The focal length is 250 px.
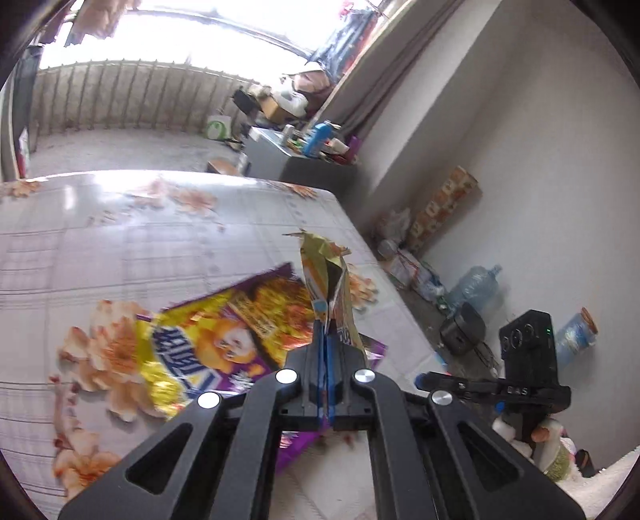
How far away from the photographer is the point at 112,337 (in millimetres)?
149

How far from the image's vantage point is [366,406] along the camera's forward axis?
6.7 cm

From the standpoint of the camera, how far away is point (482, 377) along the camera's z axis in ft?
3.84

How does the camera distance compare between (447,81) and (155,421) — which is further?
(447,81)

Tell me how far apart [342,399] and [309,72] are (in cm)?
175.6

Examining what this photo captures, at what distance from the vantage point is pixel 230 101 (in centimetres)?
164.9

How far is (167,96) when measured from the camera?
4.246ft

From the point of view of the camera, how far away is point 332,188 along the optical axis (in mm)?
1309

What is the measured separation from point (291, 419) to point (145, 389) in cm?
15.6

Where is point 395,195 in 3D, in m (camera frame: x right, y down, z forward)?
(0.501, -0.487, 1.528)

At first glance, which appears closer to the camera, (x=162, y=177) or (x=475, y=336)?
(x=162, y=177)

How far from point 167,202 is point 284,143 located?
2.768 feet

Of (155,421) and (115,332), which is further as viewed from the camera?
(115,332)

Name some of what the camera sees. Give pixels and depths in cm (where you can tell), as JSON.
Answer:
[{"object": "cluttered grey cabinet", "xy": [304, 160], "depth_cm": 99.2}, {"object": "yellow snack wrapper", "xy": [326, 276]}, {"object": "flowered table", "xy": [120, 240], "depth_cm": 21.3}, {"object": "black pot", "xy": [462, 330], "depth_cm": 111.2}, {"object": "wall stand water bottles", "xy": [472, 286]}]

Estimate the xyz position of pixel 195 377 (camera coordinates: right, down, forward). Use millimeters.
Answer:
(-103, 89, 171)

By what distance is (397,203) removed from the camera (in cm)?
159.3

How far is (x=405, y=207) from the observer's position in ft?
5.54

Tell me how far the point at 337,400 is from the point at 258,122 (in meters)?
1.68
